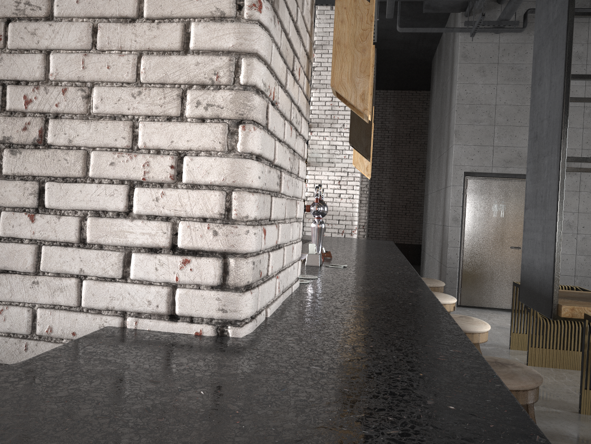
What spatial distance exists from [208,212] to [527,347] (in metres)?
5.32

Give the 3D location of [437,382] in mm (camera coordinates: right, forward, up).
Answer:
(229, 828, -276)

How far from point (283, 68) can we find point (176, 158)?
1.34ft

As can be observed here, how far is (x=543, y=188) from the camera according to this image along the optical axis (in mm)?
4208

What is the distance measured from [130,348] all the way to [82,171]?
1.33 ft

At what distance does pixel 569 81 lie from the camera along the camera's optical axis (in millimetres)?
3867

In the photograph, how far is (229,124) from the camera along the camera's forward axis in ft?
3.45

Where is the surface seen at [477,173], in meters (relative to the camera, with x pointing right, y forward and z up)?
(2.80, 7.89, 0.59)

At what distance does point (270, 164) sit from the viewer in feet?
4.11

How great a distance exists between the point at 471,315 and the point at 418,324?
21.3ft

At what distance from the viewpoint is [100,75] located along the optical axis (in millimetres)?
1085

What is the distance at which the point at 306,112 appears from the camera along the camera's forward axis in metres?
1.74

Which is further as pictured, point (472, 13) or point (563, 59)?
point (472, 13)

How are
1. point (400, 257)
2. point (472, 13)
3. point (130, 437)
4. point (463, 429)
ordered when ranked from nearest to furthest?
point (130, 437) → point (463, 429) → point (400, 257) → point (472, 13)

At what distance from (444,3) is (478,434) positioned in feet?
25.8

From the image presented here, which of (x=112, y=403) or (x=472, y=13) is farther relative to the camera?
(x=472, y=13)

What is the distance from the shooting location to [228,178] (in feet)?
3.42

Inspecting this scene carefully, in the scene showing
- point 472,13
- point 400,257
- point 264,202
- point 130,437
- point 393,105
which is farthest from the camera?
point 393,105

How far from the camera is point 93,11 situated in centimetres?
109

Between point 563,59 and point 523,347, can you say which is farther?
point 523,347

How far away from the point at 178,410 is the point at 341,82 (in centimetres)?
125

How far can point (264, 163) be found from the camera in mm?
1165

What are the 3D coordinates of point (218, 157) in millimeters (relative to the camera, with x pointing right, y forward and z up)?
(-158, 1046, 110)
